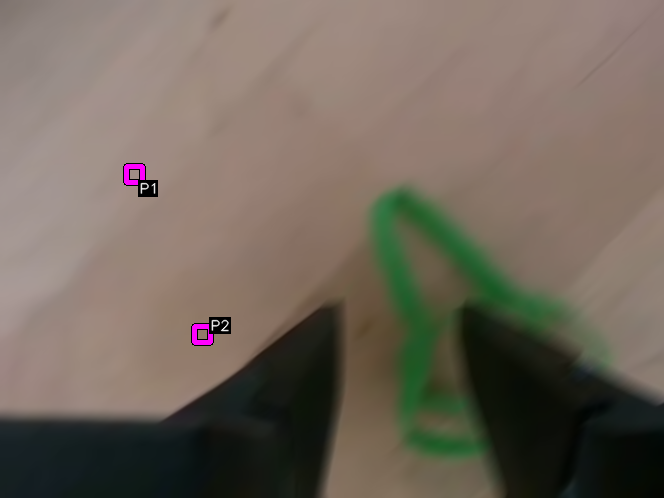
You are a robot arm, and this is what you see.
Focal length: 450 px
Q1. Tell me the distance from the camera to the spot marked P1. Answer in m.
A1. About 0.117m

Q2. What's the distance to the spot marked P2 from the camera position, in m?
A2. About 0.117m

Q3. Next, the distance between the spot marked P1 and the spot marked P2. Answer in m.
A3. About 0.044m

